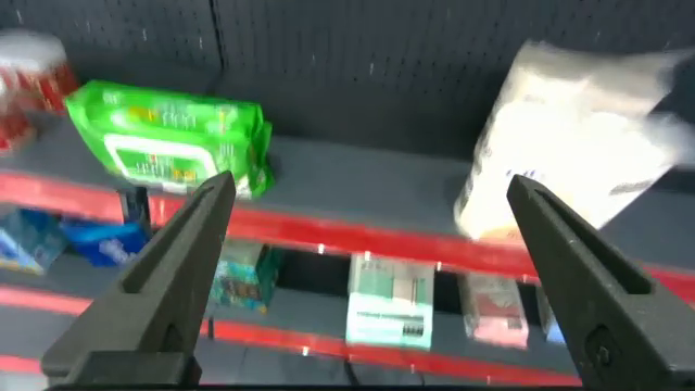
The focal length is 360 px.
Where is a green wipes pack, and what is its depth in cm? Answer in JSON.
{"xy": [168, 137], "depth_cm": 36.4}
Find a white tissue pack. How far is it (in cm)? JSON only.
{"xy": [565, 141], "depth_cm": 30.6}
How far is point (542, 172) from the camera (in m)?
0.33
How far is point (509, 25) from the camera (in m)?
0.53
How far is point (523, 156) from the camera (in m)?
0.33
